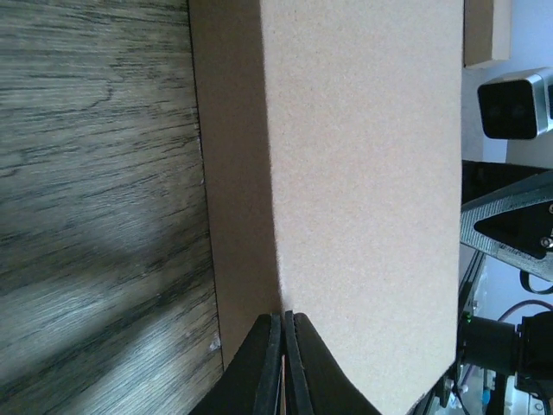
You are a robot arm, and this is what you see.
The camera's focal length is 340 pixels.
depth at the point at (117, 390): 89 mm.
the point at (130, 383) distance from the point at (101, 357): 13 mm.
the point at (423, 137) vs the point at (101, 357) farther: The point at (423, 137).
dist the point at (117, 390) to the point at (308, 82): 104 mm.
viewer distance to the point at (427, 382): 178 mm.
